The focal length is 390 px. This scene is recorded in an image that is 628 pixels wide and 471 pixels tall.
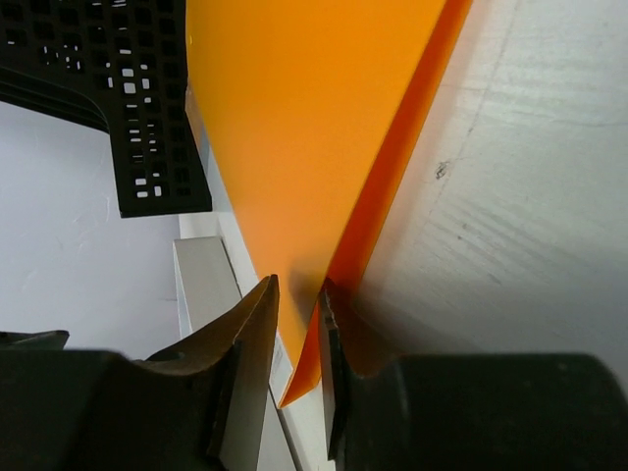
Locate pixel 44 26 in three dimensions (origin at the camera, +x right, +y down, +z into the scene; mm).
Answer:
(-230, -184, 325)

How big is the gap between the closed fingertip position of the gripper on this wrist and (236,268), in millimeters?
179

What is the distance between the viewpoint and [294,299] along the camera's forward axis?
0.573ft

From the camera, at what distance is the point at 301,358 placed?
16.3 cm

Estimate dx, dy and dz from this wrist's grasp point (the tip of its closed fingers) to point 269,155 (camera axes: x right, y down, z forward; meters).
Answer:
(-0.016, -0.058, 0.038)

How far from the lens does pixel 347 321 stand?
0.097 meters

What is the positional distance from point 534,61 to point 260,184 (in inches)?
6.13

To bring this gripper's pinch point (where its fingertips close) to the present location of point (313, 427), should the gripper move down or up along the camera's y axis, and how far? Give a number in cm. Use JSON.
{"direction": "down", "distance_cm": 7.5}

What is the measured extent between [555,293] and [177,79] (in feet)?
1.245

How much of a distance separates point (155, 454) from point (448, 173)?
2.96 inches

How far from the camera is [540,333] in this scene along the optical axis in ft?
0.225

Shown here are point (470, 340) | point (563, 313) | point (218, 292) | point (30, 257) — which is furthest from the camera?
point (30, 257)

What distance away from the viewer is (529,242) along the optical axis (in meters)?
0.069

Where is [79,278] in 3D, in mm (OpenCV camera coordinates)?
(-526, 83, 856)

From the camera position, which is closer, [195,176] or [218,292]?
[218,292]

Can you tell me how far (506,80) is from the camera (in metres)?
0.069

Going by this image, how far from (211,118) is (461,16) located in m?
0.244

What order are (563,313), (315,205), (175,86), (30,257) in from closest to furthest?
(563,313), (315,205), (175,86), (30,257)

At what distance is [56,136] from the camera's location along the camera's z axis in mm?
722

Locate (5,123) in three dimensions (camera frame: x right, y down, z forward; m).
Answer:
(-0.555, -0.212, 0.683)

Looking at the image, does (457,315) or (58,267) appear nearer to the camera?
(457,315)

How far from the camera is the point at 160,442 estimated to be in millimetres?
52

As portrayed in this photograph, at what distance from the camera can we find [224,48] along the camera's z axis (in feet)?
0.792

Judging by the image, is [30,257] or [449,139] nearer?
[449,139]

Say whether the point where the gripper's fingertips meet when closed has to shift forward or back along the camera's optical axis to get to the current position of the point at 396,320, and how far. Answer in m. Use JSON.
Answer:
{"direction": "back", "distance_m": 0.039}

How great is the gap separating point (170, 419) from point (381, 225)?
0.264 feet

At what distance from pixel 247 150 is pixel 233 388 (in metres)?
0.162
